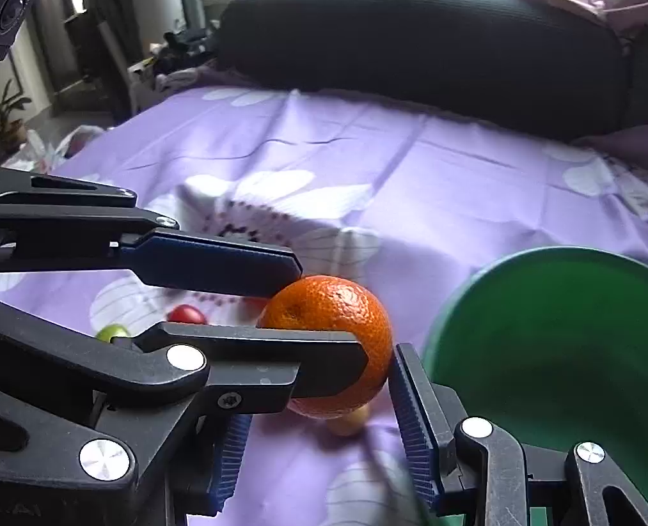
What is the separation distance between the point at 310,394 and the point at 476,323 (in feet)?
0.435

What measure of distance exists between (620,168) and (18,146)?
2526mm

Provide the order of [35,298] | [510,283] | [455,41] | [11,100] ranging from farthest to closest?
[11,100]
[455,41]
[35,298]
[510,283]

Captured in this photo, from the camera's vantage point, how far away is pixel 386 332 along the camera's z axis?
11.1 centimetres

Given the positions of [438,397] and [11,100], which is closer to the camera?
[438,397]

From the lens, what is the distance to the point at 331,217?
31.6 centimetres

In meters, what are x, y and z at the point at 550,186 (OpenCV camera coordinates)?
(0.249, -0.083, 0.377)

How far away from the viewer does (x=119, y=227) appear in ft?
0.352

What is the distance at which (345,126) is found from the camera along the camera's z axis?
1.658 feet

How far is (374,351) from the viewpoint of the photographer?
0.106 metres

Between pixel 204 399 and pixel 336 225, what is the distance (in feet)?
0.820

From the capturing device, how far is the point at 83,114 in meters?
1.868

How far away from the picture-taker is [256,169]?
0.393 meters

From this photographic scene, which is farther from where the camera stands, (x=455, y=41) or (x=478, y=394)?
(x=455, y=41)

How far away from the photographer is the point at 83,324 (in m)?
0.262

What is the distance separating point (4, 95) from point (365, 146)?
2381mm

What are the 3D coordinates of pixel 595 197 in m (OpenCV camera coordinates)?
(0.294, -0.069, 0.350)

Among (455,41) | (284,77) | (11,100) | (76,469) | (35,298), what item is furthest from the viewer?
(11,100)

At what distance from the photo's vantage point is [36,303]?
0.886 ft

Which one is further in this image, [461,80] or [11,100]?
[11,100]

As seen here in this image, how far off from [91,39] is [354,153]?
4.334ft

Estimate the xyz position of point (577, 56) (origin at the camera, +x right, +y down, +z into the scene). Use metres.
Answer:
(0.368, -0.296, 0.426)

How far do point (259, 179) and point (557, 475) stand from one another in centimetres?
35.9
